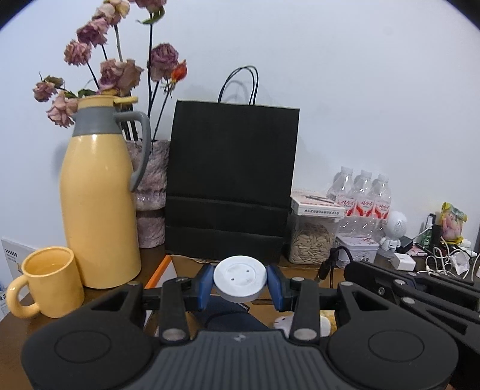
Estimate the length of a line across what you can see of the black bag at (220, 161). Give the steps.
True size ≈ 25.0 cm
Opposite edges: (169, 156), (293, 169)
Size in pixels = √((293 - 169)² + (169 - 156)²) = 125 px
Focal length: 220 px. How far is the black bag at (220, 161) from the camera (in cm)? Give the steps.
Depth = focal length · true size / size in pixels = 220 · 25.0 / 125 = 44.0 cm
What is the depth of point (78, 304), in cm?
25.7
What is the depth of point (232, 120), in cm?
41.0
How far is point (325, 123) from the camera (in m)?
0.51
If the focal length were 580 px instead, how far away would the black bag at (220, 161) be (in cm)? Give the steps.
Depth = focal length · true size / size in pixels = 580 · 25.0 / 125 = 116.0 cm
